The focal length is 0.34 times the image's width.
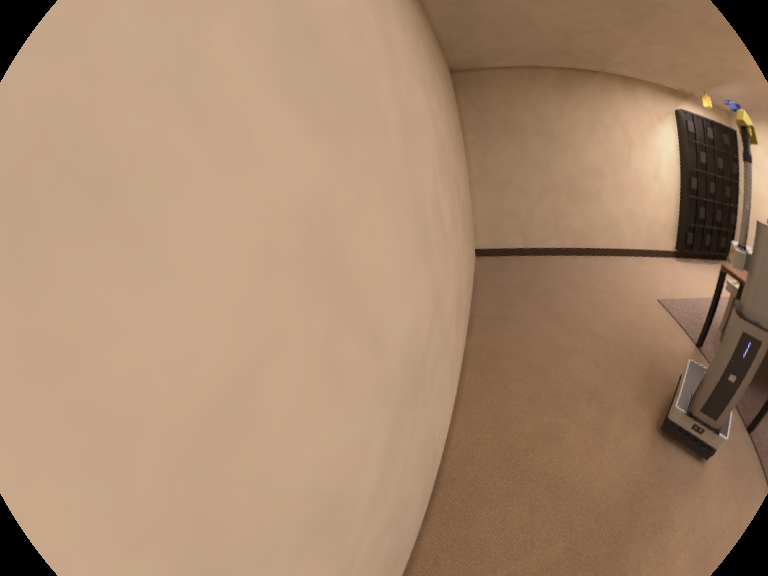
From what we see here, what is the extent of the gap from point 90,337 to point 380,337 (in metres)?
0.42

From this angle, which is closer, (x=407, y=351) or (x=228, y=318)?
(x=228, y=318)

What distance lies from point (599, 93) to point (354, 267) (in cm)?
466.2

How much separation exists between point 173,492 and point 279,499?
132 mm

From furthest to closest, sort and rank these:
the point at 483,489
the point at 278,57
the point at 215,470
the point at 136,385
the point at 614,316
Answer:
the point at 614,316
the point at 483,489
the point at 278,57
the point at 215,470
the point at 136,385

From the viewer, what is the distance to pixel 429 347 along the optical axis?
82.9 cm

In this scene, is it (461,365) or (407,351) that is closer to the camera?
(407,351)

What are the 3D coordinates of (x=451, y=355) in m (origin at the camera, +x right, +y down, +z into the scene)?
(0.361, 0.361, 1.342)

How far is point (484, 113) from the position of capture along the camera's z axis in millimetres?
3039

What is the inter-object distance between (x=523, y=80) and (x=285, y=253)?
432.5cm

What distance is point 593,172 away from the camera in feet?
9.10

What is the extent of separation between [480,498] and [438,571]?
437mm

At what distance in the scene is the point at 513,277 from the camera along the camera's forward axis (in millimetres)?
3139

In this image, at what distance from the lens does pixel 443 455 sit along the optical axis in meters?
1.25

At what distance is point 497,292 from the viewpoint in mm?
2866

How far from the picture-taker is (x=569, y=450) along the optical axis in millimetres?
1017

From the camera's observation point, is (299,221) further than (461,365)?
No

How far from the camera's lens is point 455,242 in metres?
1.51

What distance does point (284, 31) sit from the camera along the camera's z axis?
191 millimetres

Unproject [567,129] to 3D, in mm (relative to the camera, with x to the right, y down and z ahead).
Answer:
(2669, -2306, 2665)

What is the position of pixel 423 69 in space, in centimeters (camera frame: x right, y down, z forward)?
(19.2, -106.1, 95.5)

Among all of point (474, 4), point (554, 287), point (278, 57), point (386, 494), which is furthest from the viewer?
point (554, 287)

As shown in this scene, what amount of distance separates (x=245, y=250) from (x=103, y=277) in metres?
0.12
